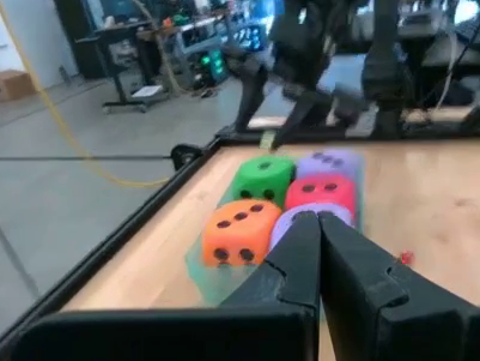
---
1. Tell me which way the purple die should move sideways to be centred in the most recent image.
left
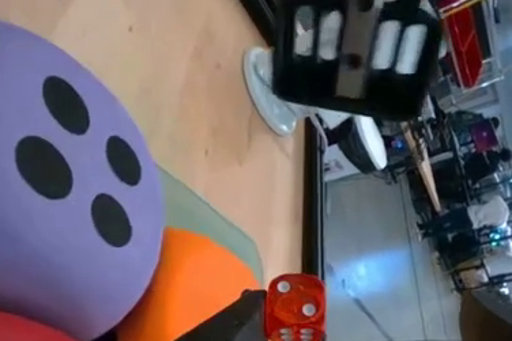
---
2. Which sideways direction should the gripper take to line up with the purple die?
left
